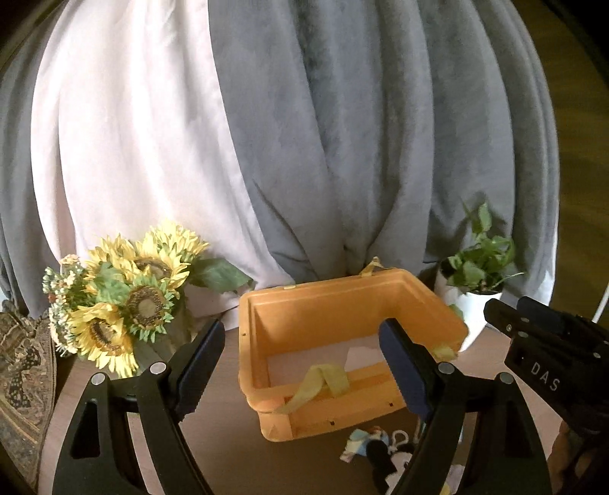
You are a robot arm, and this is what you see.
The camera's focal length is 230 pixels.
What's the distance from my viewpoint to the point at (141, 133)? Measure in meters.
0.267 m
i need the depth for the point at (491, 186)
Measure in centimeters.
31.4 cm
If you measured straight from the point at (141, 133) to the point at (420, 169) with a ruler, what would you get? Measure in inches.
17.5 in
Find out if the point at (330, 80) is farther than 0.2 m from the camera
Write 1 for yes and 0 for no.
1
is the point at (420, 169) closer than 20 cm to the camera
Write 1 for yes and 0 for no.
0
